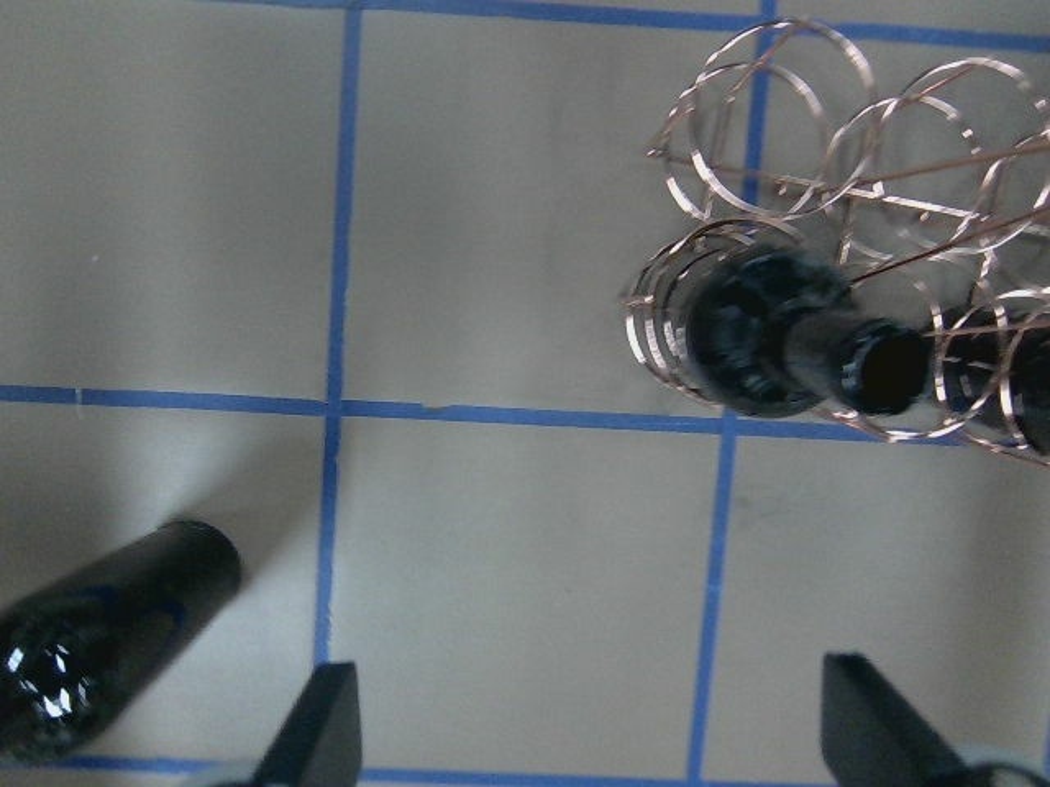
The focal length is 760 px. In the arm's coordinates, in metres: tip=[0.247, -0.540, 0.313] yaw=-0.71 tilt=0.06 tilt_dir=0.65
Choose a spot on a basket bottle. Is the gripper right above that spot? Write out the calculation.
Basket bottle: pixel (788, 338)
Where the gripper would land: (544, 471)
Gap right in the picture ≈ 0.078 m
Gap up in the picture ≈ 0.074 m
Picture right, in the arm's axes = (cos(yaw), sin(yaw)) = (cos(-0.71), sin(-0.71)) = (0.758, -0.652)
Picture up, in the arm's axes = (-sin(yaw), cos(yaw)) = (0.652, 0.758)
Move = gap right · picture right + gap up · picture up = 0.078 · (0.758, -0.652) + 0.074 · (0.652, 0.758) = (0.107, 0.005) m
New position = tip + move = (0.247, -0.540) + (0.107, 0.005) = (0.354, -0.535) m
Distance to move = √(0.107² + 0.005²) = 0.107 m
Lined up (within 0.02 m)? 0.107 ≥ 0.02, so no
